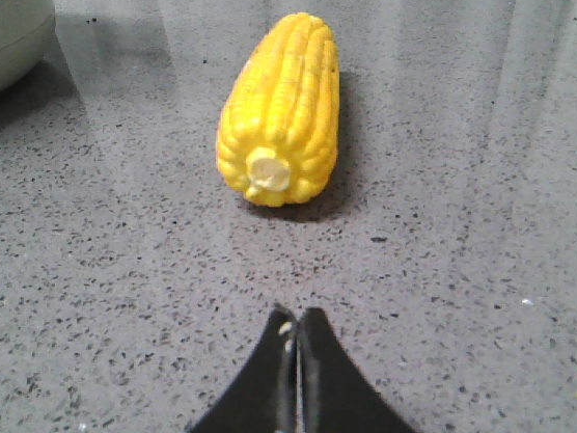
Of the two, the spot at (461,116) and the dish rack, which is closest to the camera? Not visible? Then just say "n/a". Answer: n/a
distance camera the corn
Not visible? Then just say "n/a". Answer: 198 millimeters
